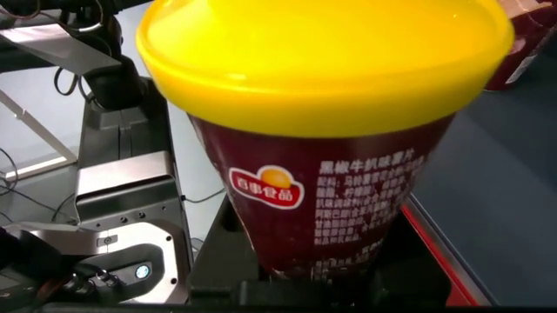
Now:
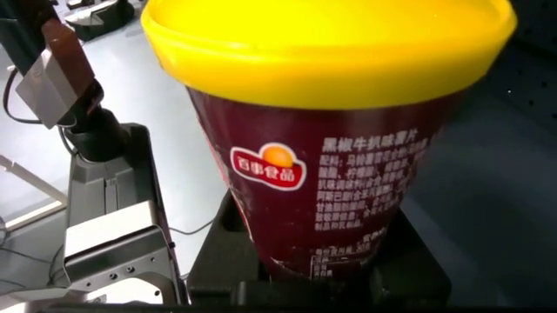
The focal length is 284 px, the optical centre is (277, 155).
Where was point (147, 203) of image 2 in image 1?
[162, 153]
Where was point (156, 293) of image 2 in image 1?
[167, 238]
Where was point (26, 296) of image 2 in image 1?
[38, 226]
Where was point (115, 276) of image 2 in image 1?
[125, 219]
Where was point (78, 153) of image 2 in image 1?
[93, 99]
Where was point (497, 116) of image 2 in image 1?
[521, 95]
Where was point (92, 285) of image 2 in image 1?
[102, 226]
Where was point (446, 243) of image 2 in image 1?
[471, 196]
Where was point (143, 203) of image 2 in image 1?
[157, 153]
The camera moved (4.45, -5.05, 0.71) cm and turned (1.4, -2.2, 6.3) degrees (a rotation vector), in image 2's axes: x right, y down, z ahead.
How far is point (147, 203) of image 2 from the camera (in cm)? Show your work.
In image 1: (162, 153)
Lens distortion: small
Corrected for the turn = (162, 153) rotated by (-1.4, 2.2, -6.3) degrees = (175, 172)
Shift in y = 172 - 203 = -31 px
Pixels from centre = 172 - 155 = 17 px
Depth = (focal length * move down - pixels from centre * move ahead) / shift = (284 * (-5.05) - 17 * 0.71) / (-31) = (-1434.2 - 12.07) / (-31) = -1446.27 / (-31) = 46.7 cm
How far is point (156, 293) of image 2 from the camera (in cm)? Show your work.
In image 1: (167, 238)
Lens distortion: small
Corrected for the turn = (167, 238) rotated by (-1.4, 2.2, -6.3) degrees = (189, 255)
Shift in y = 255 - 293 = -38 px
Pixels from centre = 255 - 155 = 100 px
Depth = (focal length * move down - pixels from centre * move ahead) / shift = (284 * (-5.05) - 100 * 0.71) / (-38) = (-1434.2 - 71) / (-38) = -1505.2 / (-38) = 39.6 cm
